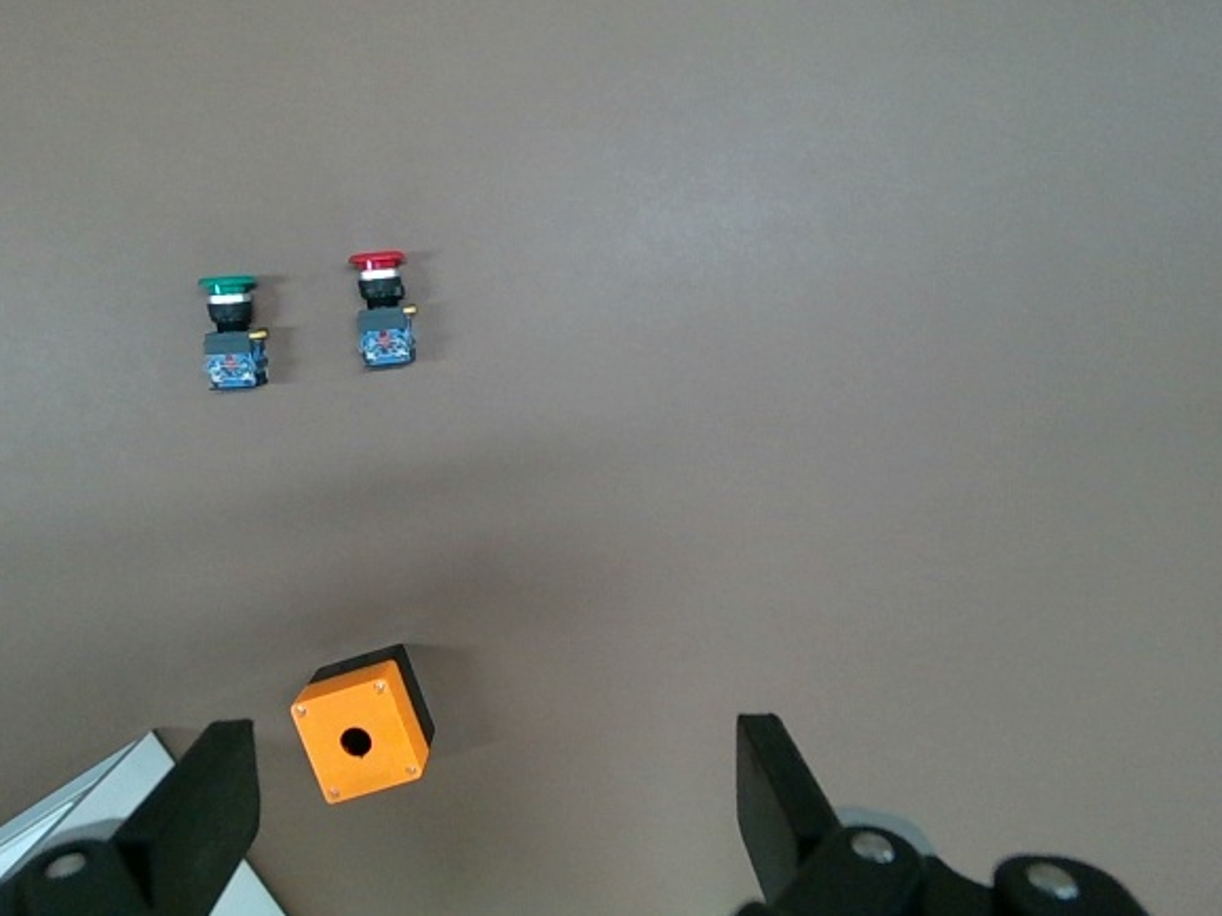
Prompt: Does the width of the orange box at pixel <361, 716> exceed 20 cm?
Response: no

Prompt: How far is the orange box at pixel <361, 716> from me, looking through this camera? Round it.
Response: About 0.56 m.

